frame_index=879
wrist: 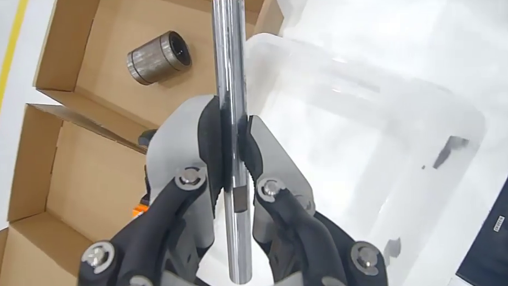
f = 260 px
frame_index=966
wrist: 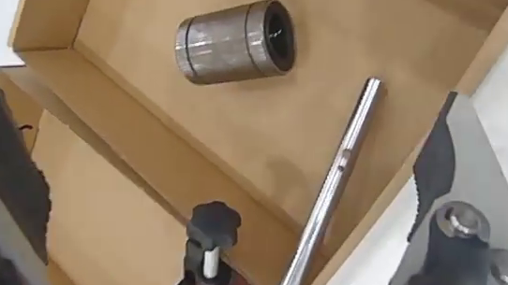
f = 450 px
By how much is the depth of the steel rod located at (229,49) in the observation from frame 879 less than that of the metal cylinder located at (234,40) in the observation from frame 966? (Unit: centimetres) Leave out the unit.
16.5
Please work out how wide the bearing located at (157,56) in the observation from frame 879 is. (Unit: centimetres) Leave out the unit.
5.2
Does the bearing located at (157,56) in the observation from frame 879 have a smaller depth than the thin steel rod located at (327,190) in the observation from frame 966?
No
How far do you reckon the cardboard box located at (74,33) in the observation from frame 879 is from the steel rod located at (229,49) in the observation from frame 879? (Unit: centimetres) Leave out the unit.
39.9
